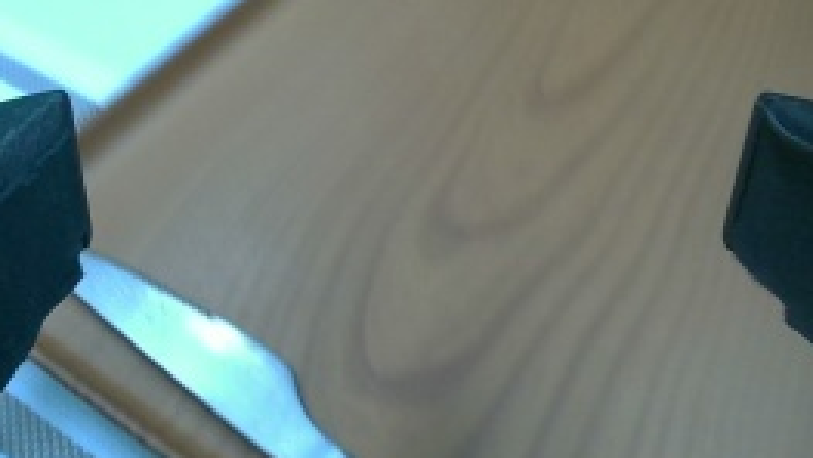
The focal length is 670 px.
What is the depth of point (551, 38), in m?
0.28
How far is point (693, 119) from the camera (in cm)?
25.4
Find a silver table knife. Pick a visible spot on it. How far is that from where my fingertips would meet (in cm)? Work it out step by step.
Where the fingertips would meet: at (418, 154), depth: about 11.2 cm
Silver table knife: at (202, 351), depth: about 18.3 cm
Forward = object depth - fingertip depth = 18.3 - 11.2 = 7.1 cm
Right of the fingertips: about -5.3 cm
Down from the fingertips: about 5.5 cm
Distance = sqrt(forward^2 + right^2 + down^2) = sqrt(7.1^2 + (-5.3)^2 + 5.5^2) = 10.4 cm
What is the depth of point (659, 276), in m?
0.21
